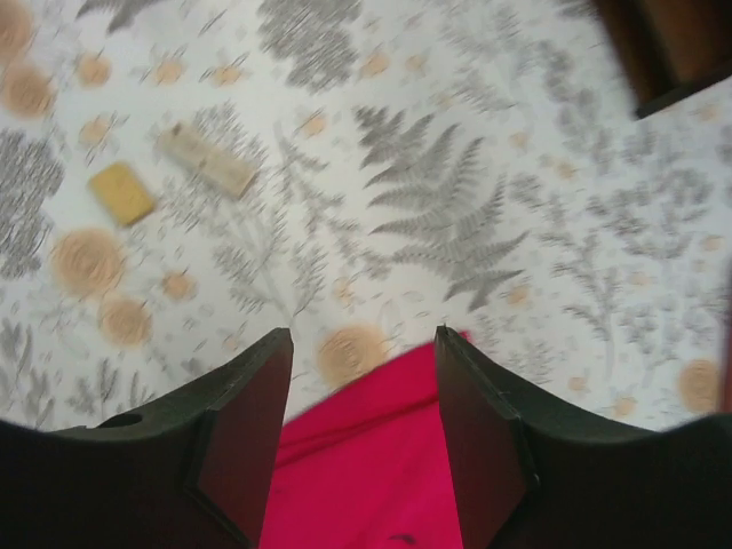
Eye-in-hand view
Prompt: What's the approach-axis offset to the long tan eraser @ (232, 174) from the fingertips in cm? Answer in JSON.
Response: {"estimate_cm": 14.0}

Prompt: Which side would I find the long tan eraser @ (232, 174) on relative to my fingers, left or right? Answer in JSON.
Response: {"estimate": "left"}

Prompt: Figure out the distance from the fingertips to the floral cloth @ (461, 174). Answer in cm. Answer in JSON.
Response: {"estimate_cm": 19.2}

